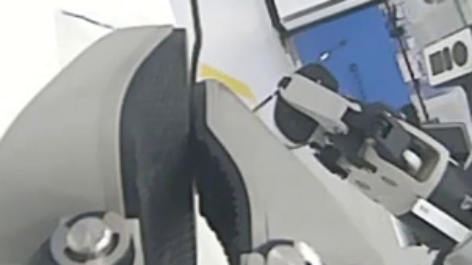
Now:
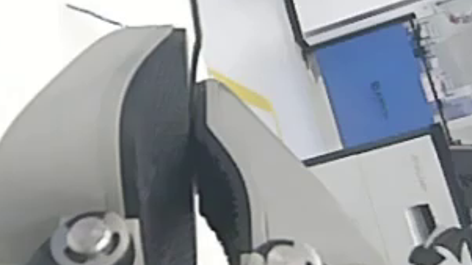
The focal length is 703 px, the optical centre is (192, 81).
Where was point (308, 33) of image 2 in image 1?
[285, 18]
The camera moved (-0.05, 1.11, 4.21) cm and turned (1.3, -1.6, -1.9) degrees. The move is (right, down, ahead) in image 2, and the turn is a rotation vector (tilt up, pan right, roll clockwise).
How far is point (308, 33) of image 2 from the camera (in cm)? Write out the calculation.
Match in image 1: (285, 18)
Lens distortion: small
Without the rotation = (285, 18) rotated by (-1.3, 1.6, 1.9) degrees = (307, 37)
Parallax in y = 37 - 33 = 4 px, too small to triangulate
Depth ≈ 436.6 cm
